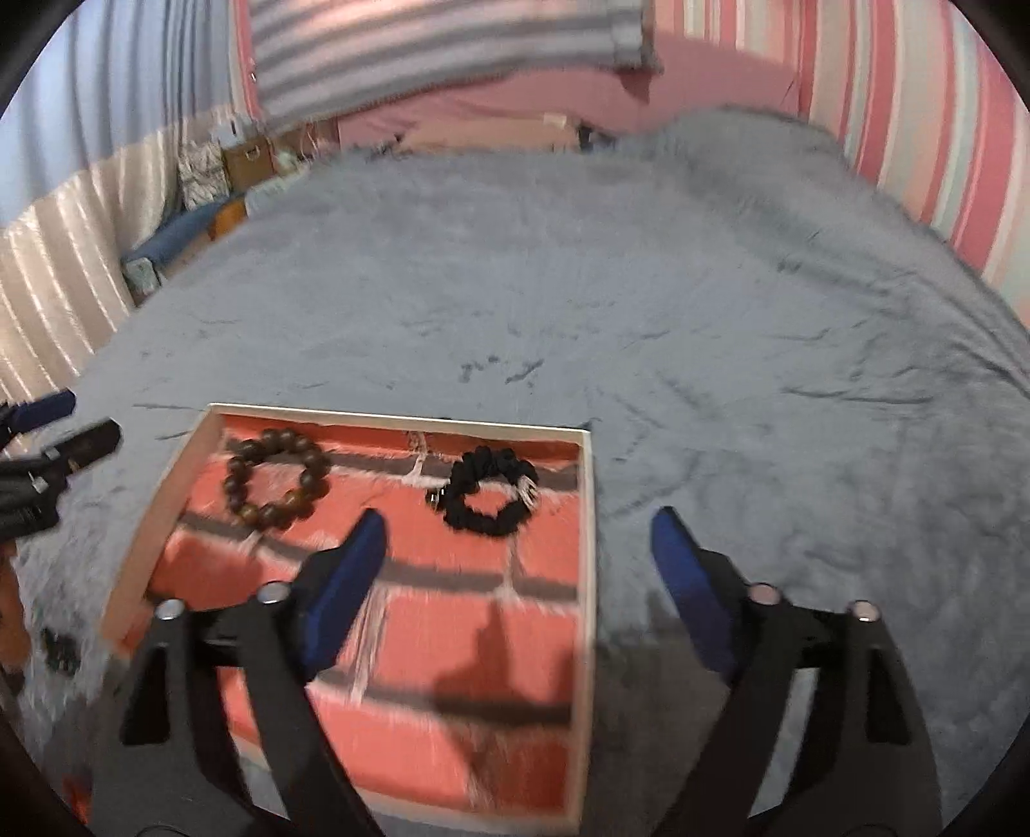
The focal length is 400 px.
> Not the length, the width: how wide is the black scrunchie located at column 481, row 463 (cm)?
~6.3 cm
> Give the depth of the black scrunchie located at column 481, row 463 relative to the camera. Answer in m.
~0.266 m
